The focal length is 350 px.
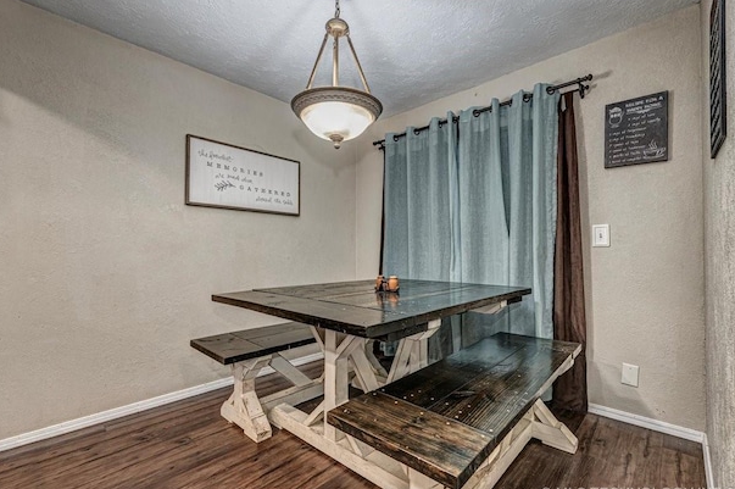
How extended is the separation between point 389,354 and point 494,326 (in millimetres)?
950

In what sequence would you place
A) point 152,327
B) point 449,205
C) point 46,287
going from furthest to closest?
point 449,205 → point 152,327 → point 46,287

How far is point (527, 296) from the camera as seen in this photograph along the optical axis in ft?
7.45

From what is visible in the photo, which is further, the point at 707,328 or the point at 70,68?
the point at 70,68

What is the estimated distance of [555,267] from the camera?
7.10 feet

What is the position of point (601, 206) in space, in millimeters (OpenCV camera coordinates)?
(1402, -225, 2076)

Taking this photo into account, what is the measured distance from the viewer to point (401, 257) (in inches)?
120

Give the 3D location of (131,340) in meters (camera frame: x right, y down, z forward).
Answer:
(-1.45, 0.59, 2.17)

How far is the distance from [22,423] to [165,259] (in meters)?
1.06

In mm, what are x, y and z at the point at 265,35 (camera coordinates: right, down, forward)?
(-608, -1242, 2116)

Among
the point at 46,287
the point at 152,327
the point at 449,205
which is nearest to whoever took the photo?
the point at 46,287

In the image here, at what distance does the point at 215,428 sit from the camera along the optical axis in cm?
195

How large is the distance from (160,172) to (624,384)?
313 cm

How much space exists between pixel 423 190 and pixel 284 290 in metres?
1.43

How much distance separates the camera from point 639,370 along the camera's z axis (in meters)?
1.93

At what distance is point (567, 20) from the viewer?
1.95 metres

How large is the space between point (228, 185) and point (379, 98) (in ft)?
4.65

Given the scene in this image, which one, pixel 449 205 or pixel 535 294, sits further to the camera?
pixel 449 205

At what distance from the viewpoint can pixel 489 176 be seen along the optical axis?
2.46 metres

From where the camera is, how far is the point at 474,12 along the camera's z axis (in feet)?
6.23

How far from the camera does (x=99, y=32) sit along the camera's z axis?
2.09m

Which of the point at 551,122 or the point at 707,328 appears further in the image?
the point at 551,122

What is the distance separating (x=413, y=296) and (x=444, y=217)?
114 centimetres
